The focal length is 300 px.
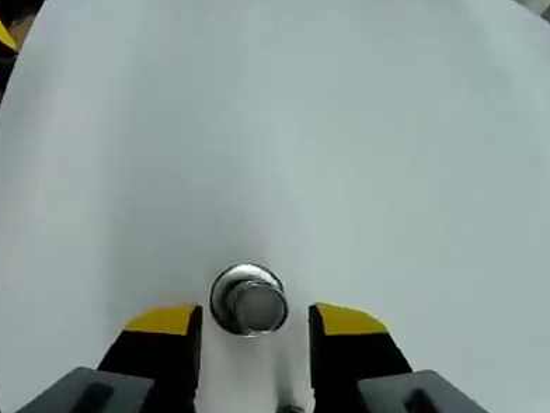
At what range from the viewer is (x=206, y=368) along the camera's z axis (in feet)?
0.463

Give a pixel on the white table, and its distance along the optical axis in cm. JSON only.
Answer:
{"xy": [366, 108], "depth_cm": 20.0}

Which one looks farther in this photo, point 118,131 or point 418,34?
point 418,34

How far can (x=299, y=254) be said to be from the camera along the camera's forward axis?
0.165 meters

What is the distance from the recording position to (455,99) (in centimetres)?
22.2

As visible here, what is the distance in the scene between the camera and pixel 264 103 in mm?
188

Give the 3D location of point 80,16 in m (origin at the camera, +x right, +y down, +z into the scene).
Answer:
(-0.180, -0.177, 0.191)

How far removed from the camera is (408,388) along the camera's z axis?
0.056 m

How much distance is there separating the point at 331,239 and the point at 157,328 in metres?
0.112

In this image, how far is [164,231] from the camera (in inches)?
6.18

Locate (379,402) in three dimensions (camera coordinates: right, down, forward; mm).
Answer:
(24, 44, 53)

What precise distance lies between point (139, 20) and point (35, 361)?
272 mm

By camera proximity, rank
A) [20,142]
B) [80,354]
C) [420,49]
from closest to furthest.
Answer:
[80,354]
[20,142]
[420,49]

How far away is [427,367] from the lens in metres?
0.158

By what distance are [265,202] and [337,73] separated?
11.6cm

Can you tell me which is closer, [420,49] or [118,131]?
[118,131]

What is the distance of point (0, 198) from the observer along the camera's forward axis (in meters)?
0.141

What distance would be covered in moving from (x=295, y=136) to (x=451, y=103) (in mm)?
156
